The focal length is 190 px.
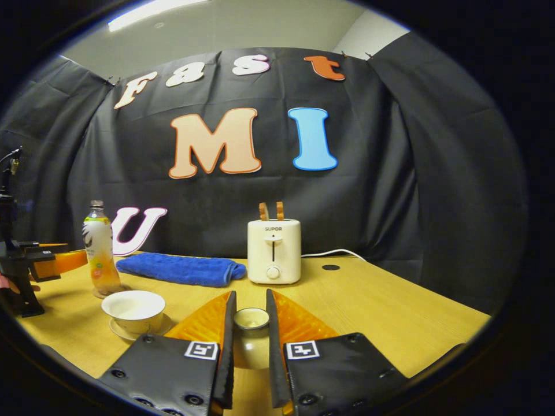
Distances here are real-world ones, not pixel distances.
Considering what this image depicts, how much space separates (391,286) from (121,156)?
1.339m

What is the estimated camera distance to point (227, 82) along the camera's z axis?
28.02 inches

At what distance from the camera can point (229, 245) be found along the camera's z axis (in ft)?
2.435

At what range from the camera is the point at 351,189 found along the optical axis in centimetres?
70.0

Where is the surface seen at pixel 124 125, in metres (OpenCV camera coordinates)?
(-0.890, -0.583, 0.714)

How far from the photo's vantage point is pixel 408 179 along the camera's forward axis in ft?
2.094

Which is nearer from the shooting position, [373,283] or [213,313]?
[213,313]

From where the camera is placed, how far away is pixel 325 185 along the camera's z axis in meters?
0.712

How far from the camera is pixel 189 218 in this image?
0.741m

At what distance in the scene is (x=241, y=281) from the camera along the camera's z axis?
45.7cm

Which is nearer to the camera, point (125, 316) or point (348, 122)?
point (125, 316)

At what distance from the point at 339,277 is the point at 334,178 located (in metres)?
0.431

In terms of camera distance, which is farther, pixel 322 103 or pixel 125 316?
pixel 322 103

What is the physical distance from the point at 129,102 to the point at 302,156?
1.167m

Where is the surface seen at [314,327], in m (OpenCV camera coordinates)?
(0.023, 0.075, 0.081)

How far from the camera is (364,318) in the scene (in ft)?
0.784

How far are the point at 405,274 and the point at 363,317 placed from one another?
51.3 cm
